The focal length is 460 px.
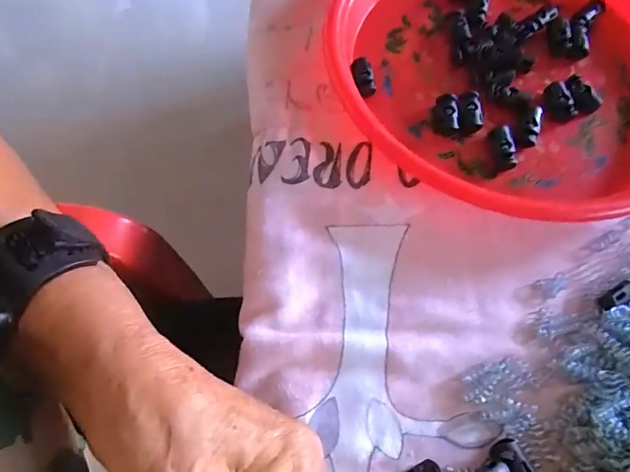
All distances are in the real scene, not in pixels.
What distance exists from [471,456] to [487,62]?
0.811ft

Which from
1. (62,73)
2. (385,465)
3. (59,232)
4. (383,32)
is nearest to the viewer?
(59,232)

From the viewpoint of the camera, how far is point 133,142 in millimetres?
1205

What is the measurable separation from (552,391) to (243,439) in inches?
6.41

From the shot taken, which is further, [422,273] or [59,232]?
[422,273]

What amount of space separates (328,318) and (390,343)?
0.117ft

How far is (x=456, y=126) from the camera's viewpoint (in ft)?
0.968

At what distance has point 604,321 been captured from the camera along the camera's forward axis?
24.7 centimetres

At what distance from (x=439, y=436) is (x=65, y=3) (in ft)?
5.260

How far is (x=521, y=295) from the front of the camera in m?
0.260

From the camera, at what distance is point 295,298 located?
0.253 metres

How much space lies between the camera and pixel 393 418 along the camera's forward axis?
23.2cm

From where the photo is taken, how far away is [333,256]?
26.3 centimetres

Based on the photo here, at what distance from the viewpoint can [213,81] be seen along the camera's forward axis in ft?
5.953

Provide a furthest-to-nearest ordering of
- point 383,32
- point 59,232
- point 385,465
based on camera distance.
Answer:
point 383,32
point 385,465
point 59,232

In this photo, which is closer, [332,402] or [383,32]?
[332,402]

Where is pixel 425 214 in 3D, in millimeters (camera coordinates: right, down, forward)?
(67, -13, 279)

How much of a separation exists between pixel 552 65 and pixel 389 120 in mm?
125

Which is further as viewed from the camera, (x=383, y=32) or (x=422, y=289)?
(x=383, y=32)

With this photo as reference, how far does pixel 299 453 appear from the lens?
0.568 ft

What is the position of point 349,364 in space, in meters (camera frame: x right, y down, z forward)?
(0.018, 0.067, 0.240)

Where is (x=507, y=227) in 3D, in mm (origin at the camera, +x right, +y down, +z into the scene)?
(115, -5, 274)

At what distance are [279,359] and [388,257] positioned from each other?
85 mm
